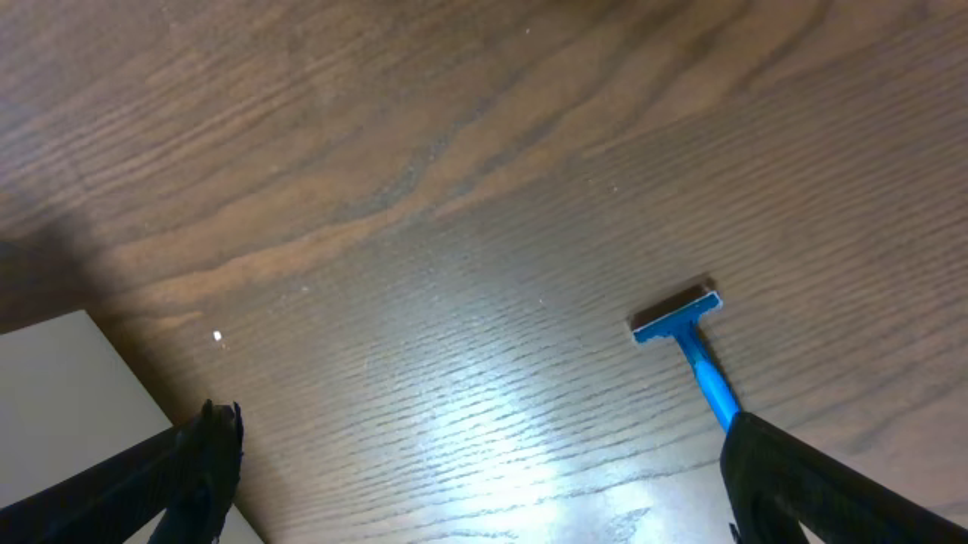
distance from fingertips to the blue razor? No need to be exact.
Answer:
Around 16 centimetres, I'd say.
